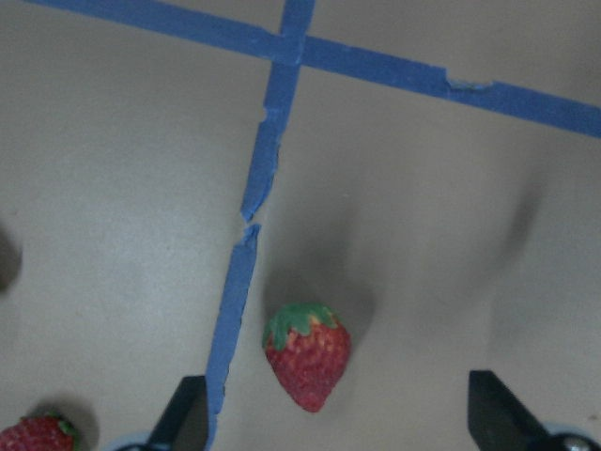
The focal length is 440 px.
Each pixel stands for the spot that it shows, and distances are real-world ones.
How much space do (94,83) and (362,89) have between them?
9.6 centimetres

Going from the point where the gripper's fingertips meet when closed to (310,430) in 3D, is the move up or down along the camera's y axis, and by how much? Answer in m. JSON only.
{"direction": "down", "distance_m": 0.028}

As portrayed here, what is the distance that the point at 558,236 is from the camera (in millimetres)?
160

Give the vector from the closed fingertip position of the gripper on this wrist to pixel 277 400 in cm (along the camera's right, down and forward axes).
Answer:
(-2.2, 1.5, 2.1)

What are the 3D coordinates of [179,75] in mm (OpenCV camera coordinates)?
(-43, -54, 155)

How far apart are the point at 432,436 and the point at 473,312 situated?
2.24 inches

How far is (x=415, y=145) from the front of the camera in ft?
0.510

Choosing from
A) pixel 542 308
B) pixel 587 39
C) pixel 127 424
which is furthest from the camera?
pixel 127 424

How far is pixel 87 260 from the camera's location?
17.2 cm

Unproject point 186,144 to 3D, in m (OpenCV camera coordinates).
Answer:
(-0.042, -0.030, 0.160)

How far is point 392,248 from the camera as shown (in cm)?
16.4

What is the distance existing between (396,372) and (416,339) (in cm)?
1.6

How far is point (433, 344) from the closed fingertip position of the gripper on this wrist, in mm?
43

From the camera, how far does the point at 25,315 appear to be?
0.179 m

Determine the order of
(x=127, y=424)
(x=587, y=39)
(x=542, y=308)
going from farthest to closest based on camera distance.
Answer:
(x=127, y=424), (x=542, y=308), (x=587, y=39)

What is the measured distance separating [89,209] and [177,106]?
0.053m

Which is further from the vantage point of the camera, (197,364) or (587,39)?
(197,364)

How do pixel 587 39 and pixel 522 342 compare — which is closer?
pixel 587 39

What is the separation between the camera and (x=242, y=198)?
16.3 cm

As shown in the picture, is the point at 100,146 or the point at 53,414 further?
the point at 53,414

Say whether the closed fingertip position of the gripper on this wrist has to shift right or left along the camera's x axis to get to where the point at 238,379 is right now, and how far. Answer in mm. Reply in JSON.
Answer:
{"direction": "left", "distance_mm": 38}

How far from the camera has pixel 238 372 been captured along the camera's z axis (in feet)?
0.590

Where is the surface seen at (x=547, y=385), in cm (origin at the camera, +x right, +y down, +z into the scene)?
(9.8, 6.3, 17.3)

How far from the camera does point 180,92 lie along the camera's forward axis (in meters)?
0.156

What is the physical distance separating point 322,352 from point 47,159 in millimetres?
124

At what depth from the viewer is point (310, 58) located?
151mm

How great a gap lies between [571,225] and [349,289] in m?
0.084
